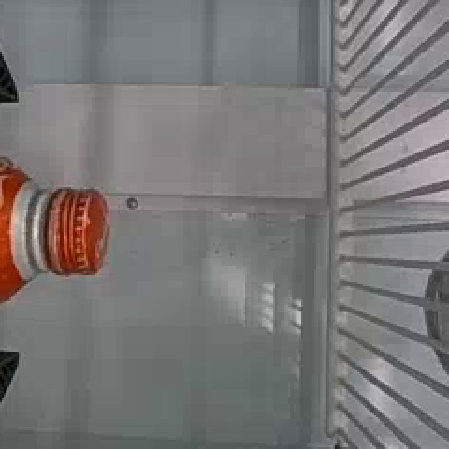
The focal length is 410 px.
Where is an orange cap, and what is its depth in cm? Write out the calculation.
Pixel: (77, 232)
Edges: (77, 191), (77, 274)
Apparent size = 274 - 191 = 83 px
Real size ≈ 3.3 cm
Distance from the camera = focal length * real size / apparent size = 410 * 3.3 / 83 = 16.3 cm
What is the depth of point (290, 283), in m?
0.309
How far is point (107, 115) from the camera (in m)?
0.312
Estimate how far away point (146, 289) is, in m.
0.315
